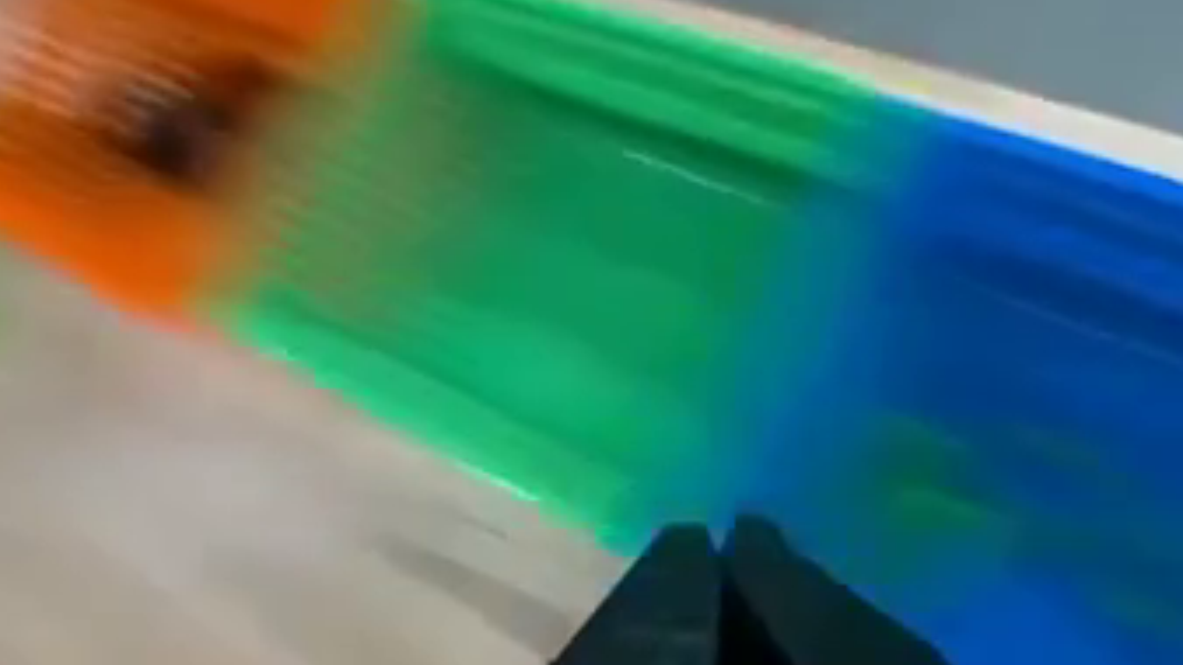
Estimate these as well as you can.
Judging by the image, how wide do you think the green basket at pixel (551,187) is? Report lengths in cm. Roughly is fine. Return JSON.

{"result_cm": 12}

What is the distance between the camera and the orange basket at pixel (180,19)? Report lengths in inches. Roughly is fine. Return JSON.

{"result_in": 16}

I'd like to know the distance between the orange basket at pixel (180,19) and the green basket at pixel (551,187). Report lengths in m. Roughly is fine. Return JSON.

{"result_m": 0.17}

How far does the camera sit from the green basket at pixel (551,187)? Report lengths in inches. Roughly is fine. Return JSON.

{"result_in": 13}

